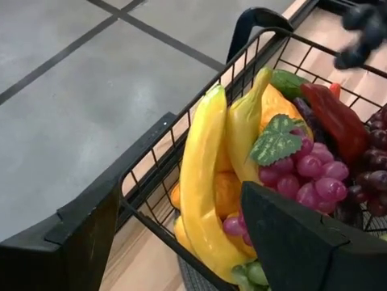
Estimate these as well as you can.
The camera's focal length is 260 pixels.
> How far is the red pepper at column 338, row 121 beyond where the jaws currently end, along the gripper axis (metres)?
0.156 metres
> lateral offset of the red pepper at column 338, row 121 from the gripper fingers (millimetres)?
166 millimetres right
